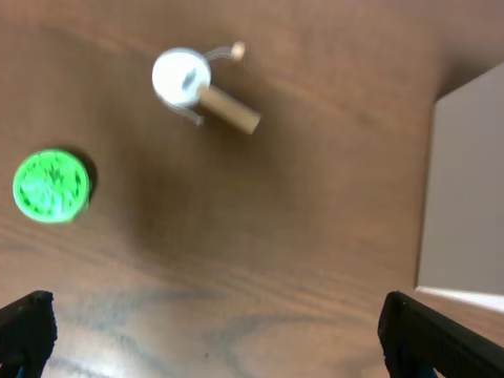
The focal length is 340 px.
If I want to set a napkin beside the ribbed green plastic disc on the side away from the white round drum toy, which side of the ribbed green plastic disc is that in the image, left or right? Left.
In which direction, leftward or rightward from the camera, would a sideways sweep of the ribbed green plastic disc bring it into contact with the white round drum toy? Rightward.
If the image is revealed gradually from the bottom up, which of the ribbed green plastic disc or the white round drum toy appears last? The white round drum toy.
